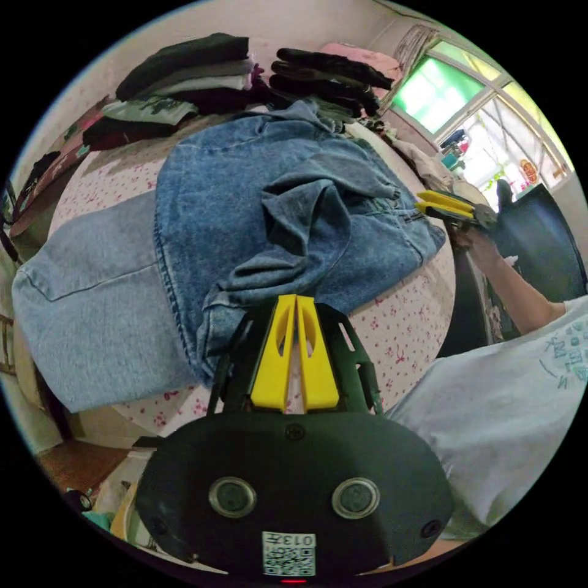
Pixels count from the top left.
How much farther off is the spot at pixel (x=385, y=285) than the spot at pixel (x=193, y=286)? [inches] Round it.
3 inches
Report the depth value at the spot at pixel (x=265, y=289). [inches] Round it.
7 inches
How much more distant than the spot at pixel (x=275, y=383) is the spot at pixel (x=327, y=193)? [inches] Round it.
5 inches
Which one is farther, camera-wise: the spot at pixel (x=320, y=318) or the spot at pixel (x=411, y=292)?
the spot at pixel (x=411, y=292)
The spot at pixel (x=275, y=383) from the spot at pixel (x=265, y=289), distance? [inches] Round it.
4 inches
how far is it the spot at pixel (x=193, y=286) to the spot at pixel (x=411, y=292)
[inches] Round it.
14 inches
